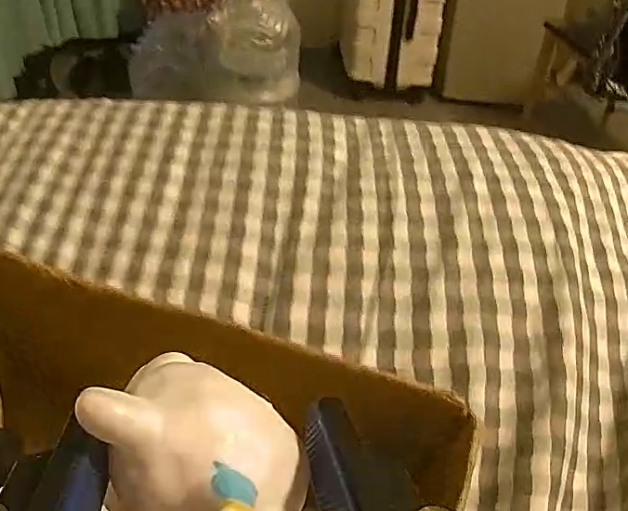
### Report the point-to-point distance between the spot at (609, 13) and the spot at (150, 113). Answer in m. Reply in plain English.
Straight-line distance, the spot at (609, 13) to the spot at (150, 113): 1.086 m.

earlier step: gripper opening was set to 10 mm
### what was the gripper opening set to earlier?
10 mm

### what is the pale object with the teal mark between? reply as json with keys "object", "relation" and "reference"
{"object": "pale object with teal mark", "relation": "between", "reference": "dark gripper fingers"}

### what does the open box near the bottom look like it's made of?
it looks like it's made of brown cardboard.

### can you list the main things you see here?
checked bedding, an open box, a pale rounded object, dark gripper fingers, clear plastic bags

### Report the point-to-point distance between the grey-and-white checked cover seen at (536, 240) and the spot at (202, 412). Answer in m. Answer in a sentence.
The distance separating the grey-and-white checked cover seen at (536, 240) and the spot at (202, 412) is roughly 0.269 m.

